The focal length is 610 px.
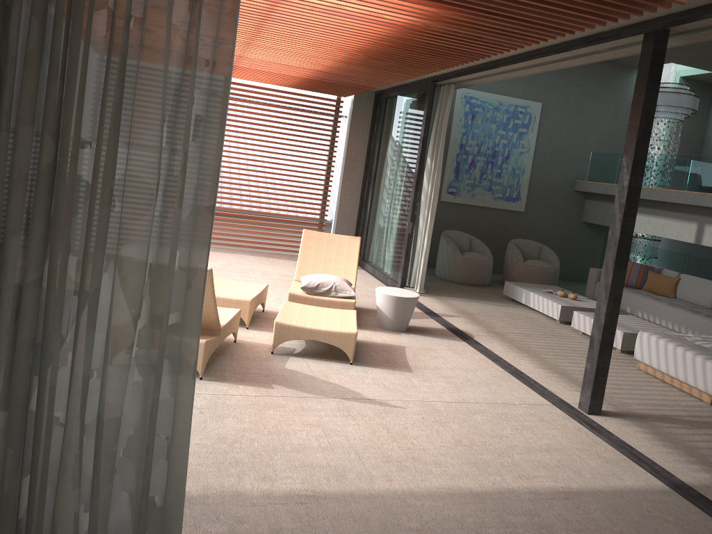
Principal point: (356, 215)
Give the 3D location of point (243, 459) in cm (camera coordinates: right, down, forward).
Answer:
(-61, 132, 332)

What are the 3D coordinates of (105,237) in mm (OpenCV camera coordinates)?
(-728, 64, 1785)

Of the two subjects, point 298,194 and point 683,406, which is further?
point 298,194

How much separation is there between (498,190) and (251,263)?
4898 mm

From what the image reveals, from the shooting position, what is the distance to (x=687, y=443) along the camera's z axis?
441 centimetres

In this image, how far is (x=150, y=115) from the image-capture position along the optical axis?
5.76 feet

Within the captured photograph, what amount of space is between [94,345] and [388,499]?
1.86 m

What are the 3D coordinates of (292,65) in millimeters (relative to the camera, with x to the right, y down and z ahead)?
(-793, -1867, 7662)

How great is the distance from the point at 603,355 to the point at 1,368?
13.7ft

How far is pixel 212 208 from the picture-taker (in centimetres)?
187

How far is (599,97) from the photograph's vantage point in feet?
38.6

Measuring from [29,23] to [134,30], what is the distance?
0.95ft

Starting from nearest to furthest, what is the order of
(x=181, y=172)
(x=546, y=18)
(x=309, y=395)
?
(x=181, y=172), (x=546, y=18), (x=309, y=395)

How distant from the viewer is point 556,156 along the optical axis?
38.3 feet

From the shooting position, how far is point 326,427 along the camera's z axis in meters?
3.87

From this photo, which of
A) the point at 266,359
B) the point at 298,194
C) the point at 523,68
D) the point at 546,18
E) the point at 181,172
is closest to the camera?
the point at 181,172

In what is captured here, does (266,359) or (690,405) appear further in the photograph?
(690,405)

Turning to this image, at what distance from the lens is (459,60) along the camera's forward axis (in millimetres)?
5873

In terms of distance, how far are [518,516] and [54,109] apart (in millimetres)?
2859

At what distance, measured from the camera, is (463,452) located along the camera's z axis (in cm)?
380

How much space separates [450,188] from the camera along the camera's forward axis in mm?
11123

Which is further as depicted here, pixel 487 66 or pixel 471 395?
pixel 487 66

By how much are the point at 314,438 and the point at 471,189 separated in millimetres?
8102
